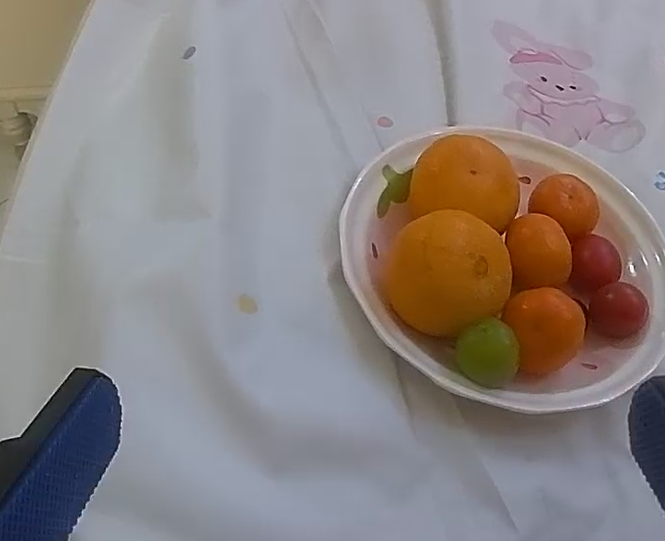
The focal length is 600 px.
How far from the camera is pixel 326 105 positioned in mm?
386

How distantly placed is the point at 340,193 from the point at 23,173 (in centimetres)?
20.4

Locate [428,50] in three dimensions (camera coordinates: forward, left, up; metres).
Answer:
(0.437, -0.073, 0.168)

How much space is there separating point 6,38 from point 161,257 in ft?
2.555

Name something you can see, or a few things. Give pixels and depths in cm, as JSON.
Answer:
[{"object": "white plate", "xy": [648, 350], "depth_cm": 28.2}, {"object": "white sheet", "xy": [271, 124], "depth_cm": 36.3}, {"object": "green fruit", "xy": [487, 350], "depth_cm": 26.5}]

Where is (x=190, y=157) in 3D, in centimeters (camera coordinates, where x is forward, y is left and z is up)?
(31.8, 7.8, 6.0)

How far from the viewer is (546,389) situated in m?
0.282

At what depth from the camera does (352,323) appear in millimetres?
291

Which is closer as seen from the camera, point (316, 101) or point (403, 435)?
point (403, 435)

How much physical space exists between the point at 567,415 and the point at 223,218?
0.197m

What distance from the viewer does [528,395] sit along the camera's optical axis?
268mm

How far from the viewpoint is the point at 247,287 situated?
284 millimetres

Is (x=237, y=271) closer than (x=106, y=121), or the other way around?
(x=237, y=271)

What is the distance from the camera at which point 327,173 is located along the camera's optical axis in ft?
1.148

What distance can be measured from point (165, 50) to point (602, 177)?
299 millimetres

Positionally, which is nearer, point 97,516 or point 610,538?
point 97,516

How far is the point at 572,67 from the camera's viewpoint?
451mm

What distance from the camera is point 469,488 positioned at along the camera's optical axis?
0.822 feet
